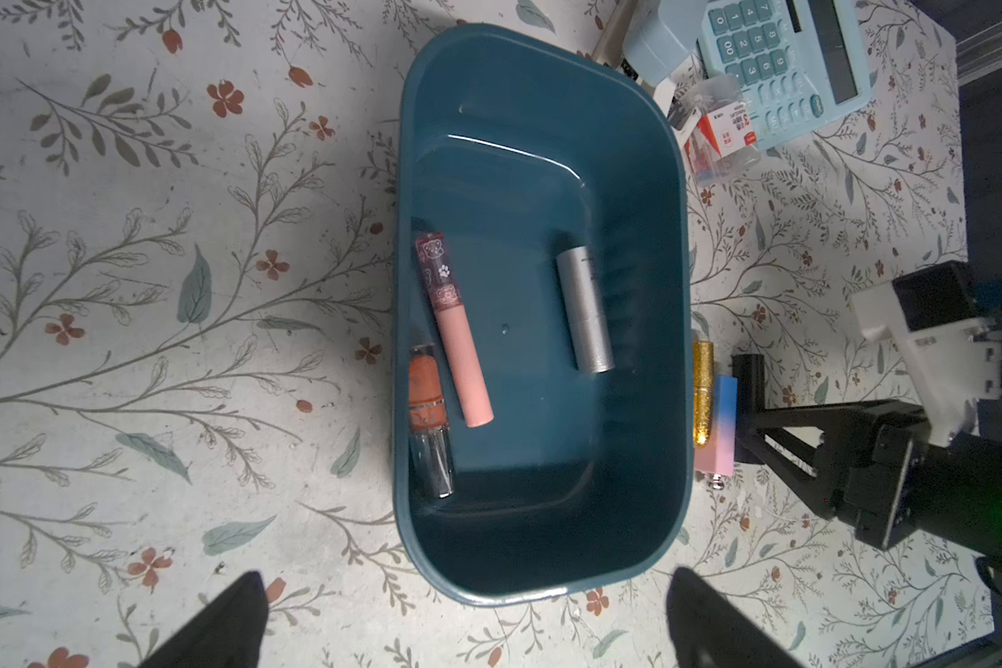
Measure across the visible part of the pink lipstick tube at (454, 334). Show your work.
Physical size ≈ 10.3 cm
Edges: (425, 234), (482, 425)
Size in the image = √((482 - 425)² + (425 - 234)²) = 199 px
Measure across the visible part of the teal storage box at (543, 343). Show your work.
Physical size ≈ 24.3 cm
Edges: (542, 597), (545, 43)
Size in the image = √((545 - 542)² + (597 - 43)²) = 554 px
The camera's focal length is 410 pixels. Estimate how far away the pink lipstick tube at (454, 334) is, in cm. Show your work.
Depth = focal length · physical size / size in the image = 410 · 10.3 / 199 = 21.2 cm
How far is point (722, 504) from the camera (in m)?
0.321
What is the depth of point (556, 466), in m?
0.260
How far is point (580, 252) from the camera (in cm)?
25.2
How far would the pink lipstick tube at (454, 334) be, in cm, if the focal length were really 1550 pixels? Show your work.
Depth = focal length · physical size / size in the image = 1550 · 10.3 / 199 = 80.2 cm
